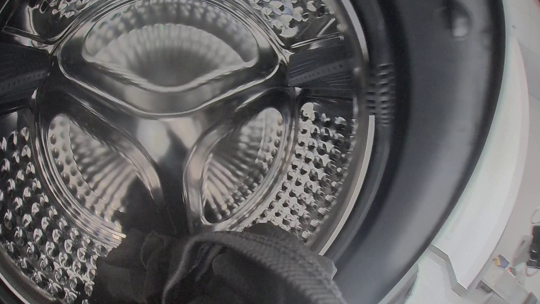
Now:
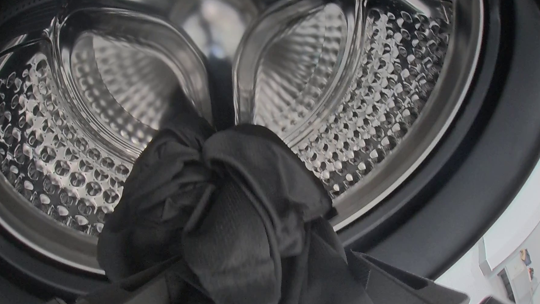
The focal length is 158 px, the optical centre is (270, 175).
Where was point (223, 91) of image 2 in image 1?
[174, 189]
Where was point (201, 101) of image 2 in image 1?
[157, 195]
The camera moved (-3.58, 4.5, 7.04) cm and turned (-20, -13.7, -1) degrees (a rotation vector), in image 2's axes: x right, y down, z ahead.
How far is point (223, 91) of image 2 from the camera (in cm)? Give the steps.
In image 1: (174, 189)
Lens distortion: too large to triangulate
Estimated depth ≈ 19.6 cm
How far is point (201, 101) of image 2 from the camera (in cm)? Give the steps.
In image 1: (157, 195)
Lens distortion: too large to triangulate
Estimated depth ≈ 19.5 cm
